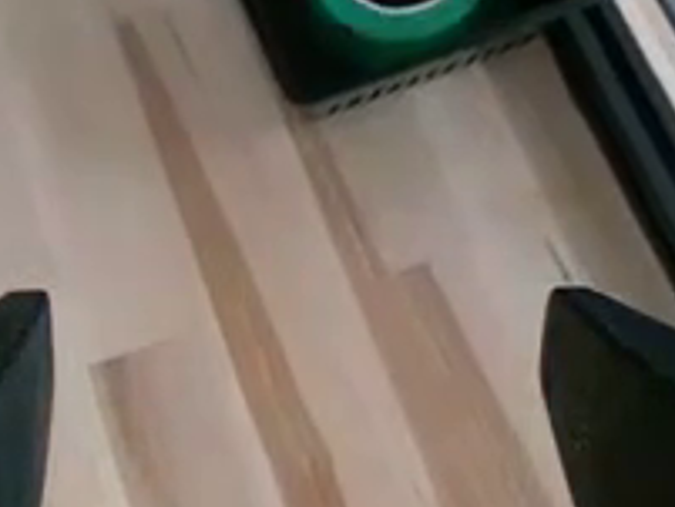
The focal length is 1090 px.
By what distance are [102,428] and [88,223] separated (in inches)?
2.61

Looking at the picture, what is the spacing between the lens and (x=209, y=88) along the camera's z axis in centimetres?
36.9

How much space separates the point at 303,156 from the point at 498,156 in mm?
65

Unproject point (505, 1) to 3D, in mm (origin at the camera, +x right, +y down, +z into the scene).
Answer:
(56, -86, 369)

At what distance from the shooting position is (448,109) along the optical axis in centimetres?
37.5

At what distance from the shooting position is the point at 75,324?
0.342 m

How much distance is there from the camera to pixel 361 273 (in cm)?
35.6

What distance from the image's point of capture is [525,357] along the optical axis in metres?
0.354

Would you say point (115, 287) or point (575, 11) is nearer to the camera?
point (115, 287)

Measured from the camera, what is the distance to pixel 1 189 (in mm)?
351

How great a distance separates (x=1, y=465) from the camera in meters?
0.085

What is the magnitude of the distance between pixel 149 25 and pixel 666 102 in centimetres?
17.5

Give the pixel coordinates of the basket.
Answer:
(411, 45)

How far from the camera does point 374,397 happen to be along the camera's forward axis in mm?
345

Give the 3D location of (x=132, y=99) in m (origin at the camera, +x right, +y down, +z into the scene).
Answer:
(-0.071, -0.053, 0.365)

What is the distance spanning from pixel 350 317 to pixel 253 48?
0.100m
